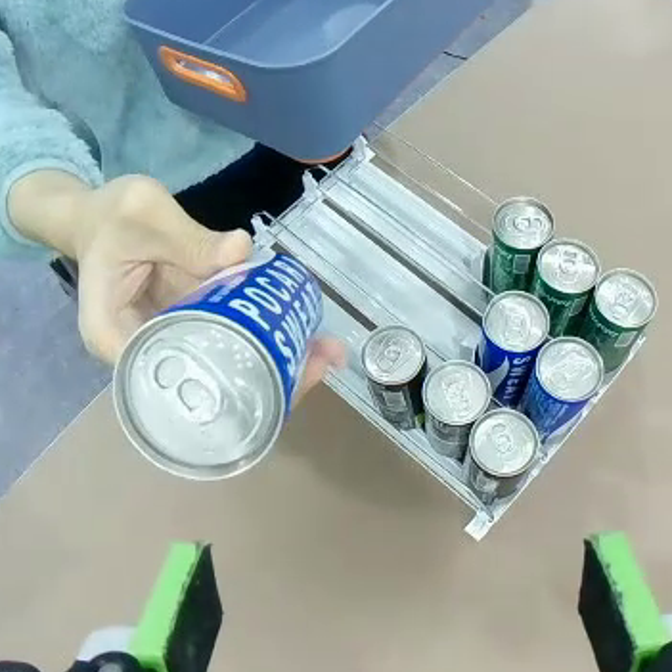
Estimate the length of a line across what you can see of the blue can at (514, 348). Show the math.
Real size ≈ 4.2 cm
Edge pixels: (483, 336), (534, 357)
Size in pixels = √((534 − 483)² + (357 − 336)²) = 55 px
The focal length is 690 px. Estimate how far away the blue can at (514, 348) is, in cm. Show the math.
Depth = focal length × real size ÷ size in pixels = 690 × 4.2 ÷ 55 = 52.7 cm
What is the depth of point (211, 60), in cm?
43.3
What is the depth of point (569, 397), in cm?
49.6
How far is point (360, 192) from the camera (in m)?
0.738
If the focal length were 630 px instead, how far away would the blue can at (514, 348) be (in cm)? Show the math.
Depth = focal length × real size ÷ size in pixels = 630 × 4.2 ÷ 55 = 48.1 cm
